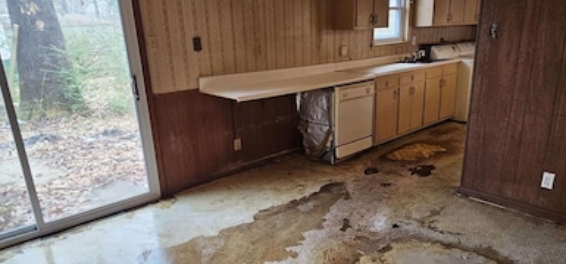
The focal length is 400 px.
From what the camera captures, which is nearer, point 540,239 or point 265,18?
point 540,239

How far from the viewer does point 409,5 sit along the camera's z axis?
209 inches

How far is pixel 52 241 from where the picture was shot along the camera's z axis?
279 centimetres

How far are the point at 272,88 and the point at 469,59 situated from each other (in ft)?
11.3

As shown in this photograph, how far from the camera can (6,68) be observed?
256cm

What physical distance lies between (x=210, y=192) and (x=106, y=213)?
0.85m

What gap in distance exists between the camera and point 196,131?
357 centimetres

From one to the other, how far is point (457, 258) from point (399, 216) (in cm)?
62

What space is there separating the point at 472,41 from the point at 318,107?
3897mm

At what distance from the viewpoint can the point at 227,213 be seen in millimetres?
3104

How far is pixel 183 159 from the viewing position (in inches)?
139

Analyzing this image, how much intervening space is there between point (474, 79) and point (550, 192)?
97 centimetres

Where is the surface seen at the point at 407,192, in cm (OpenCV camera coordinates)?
(107, 52, 335)

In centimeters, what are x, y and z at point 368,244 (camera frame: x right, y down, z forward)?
(56, 74, 258)

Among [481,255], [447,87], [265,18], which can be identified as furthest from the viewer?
[447,87]

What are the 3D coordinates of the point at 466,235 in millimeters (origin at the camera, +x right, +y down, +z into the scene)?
(1248, 707, 2648)

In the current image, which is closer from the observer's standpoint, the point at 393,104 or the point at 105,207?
the point at 105,207

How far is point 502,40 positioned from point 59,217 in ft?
11.2

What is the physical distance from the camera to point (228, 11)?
3.57 m

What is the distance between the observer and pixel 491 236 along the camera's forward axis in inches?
103

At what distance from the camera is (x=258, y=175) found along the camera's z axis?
3884 millimetres

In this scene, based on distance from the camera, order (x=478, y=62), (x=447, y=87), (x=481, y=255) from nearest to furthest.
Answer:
(x=481, y=255)
(x=478, y=62)
(x=447, y=87)
